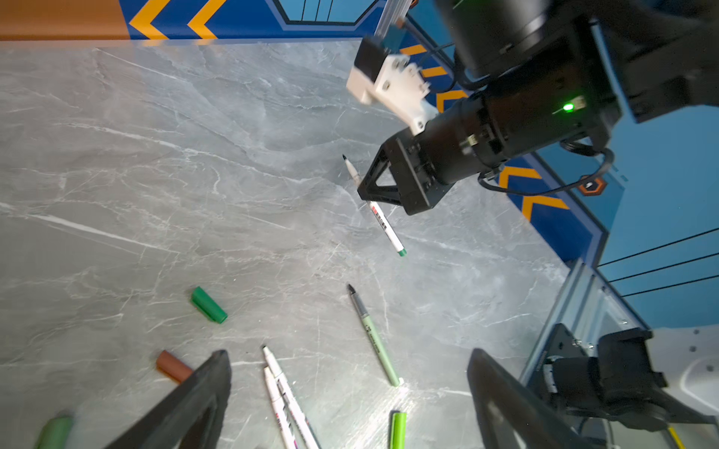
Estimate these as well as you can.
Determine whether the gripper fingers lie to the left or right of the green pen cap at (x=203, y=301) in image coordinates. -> Right
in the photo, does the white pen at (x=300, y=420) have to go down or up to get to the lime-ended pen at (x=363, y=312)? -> Up
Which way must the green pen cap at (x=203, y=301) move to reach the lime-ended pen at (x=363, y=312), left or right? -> Right
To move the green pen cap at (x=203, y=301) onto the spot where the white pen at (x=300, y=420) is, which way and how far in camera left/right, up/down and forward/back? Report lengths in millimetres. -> Right 102 millimetres, down 103 millimetres, back 13 millimetres
